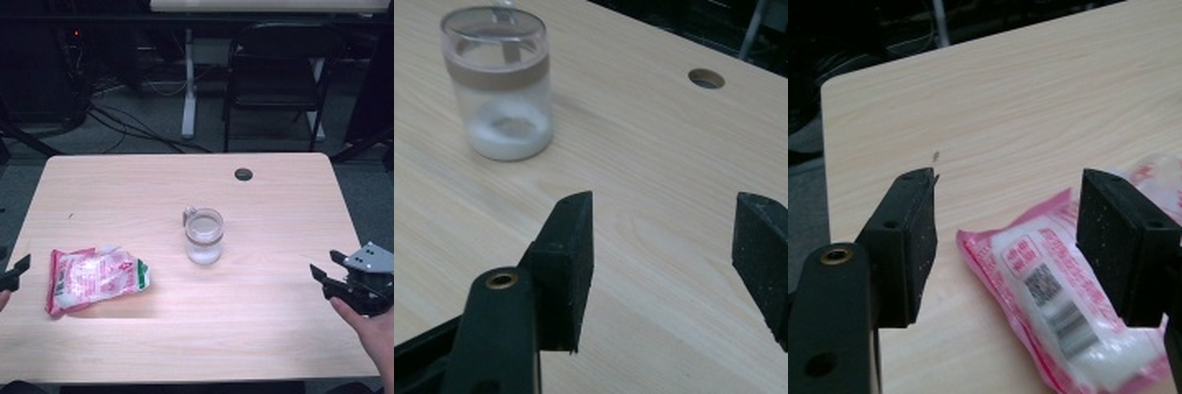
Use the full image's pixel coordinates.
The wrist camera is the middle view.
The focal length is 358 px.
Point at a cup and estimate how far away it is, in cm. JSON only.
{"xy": [499, 84], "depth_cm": 26.6}
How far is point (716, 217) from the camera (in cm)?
31.3
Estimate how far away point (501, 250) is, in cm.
26.3
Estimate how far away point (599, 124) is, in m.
0.375
